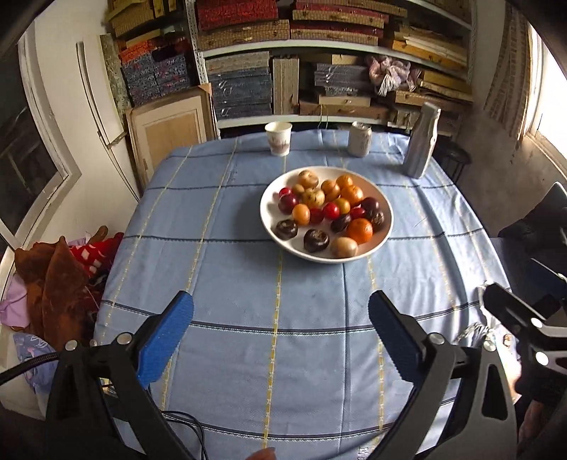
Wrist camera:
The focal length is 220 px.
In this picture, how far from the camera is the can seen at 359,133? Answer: 51cm
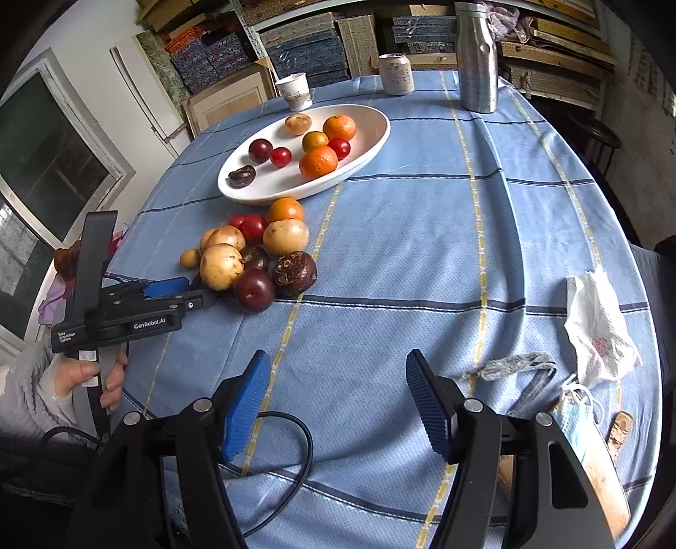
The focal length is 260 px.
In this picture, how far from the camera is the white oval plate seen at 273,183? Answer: 32cm
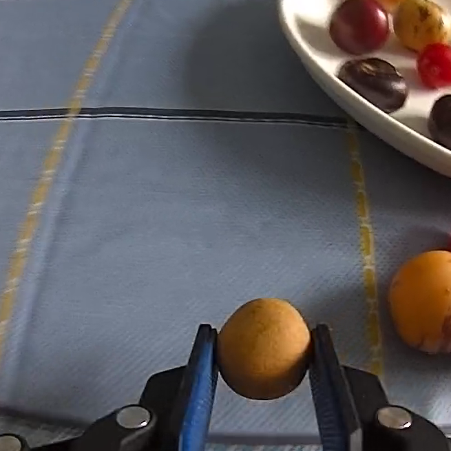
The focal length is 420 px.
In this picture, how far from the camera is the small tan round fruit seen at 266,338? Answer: 11cm
